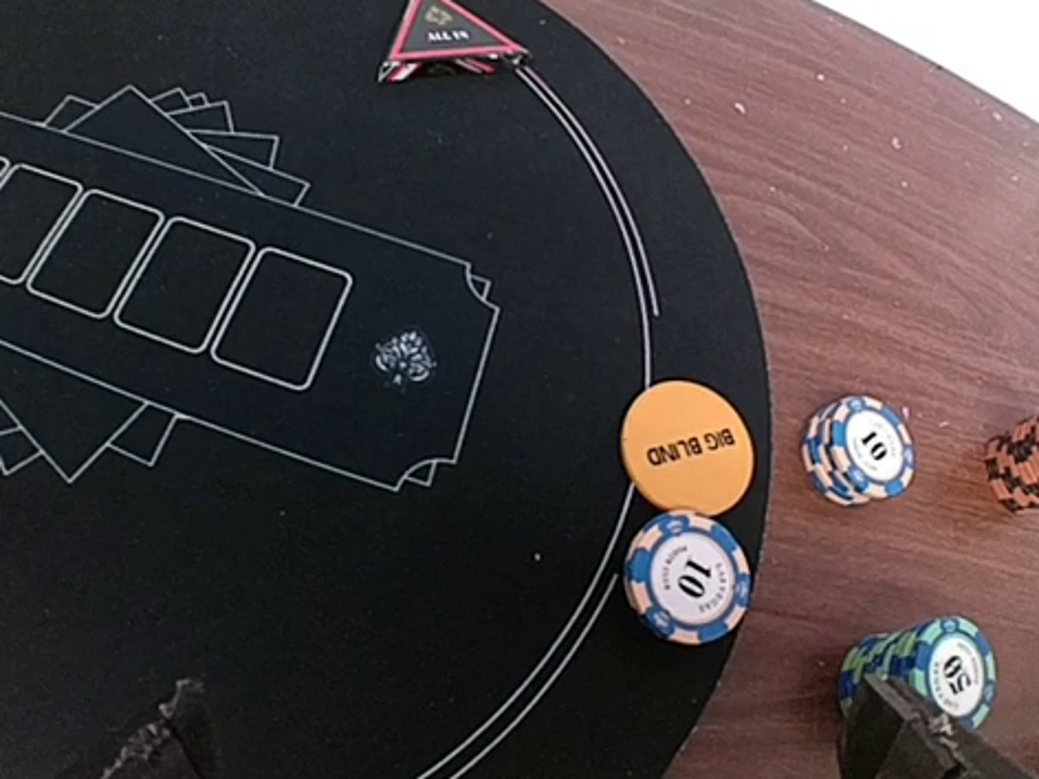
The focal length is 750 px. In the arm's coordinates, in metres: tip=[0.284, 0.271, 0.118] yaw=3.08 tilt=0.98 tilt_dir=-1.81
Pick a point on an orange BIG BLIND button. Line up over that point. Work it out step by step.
Orange BIG BLIND button: pixel (687, 450)
Going straight down, the gripper lands at: (438, 743)
Error right in the image ≈ 0.078 m
Error up in the image ≈ 0.093 m
Image right, in the arm's axes = (cos(yaw), sin(yaw)) = (cos(3.08), sin(3.08)) = (-0.998, 0.062)
Image up, in the arm's axes = (-sin(yaw), cos(yaw)) = (-0.062, -0.998)
Move = error right · image right + error up · image up = 0.078 · (-0.998, 0.062) + 0.093 · (-0.062, -0.998) = (-0.084, -0.088) m
Goal = tip + move = (0.284, 0.271) + (-0.084, -0.088) = (0.200, 0.183) m
Distance to move = √((-0.084)² + (-0.088)²) = 0.122 m
Lined up to begin with (within 0.02 m)? 0.122 ≥ 0.02, so no
